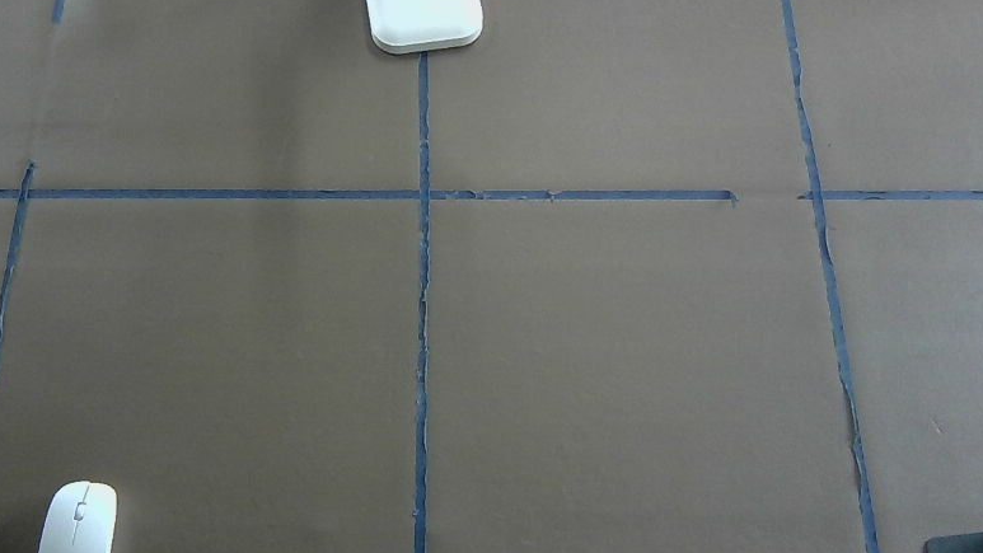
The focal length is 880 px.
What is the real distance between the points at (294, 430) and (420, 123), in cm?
34.7
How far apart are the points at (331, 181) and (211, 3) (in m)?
0.27
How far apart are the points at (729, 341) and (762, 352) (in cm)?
3.3
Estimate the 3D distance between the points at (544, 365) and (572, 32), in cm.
38.7
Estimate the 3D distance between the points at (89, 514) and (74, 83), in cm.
46.1
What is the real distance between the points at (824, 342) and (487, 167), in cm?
37.3
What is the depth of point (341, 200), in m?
0.90
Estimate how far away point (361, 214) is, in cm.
89.2
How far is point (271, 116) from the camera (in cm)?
93.4
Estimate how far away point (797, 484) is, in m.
0.80
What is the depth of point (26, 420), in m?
0.82
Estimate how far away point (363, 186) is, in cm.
90.1
